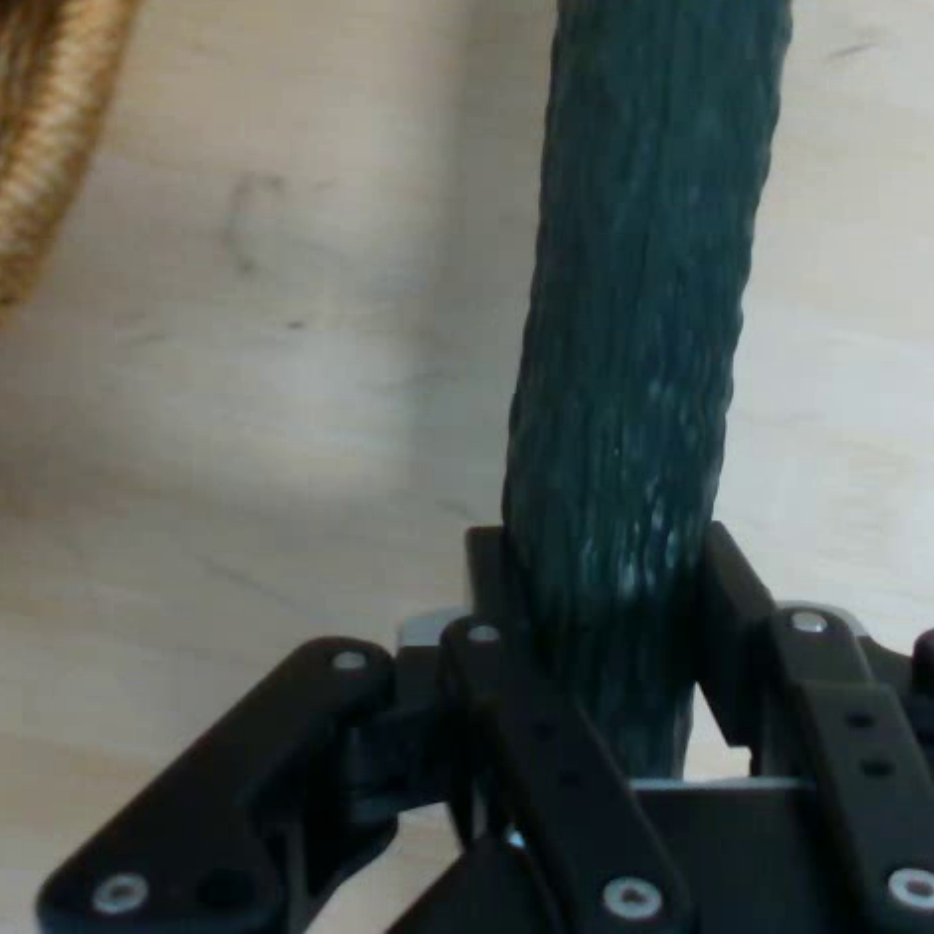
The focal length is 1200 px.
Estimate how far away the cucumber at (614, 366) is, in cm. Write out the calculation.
True size ≈ 3.1 cm
Edge pixels: (520, 356), (732, 380)
Size in the image = √((732 - 520)² + (380 - 356)²) = 213 px
Distance = focal length · true size / size in the image = 1200 · 3.1 / 213 = 17.5 cm
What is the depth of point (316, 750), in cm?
12.9
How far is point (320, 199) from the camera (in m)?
0.24
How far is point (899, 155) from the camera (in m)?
0.24
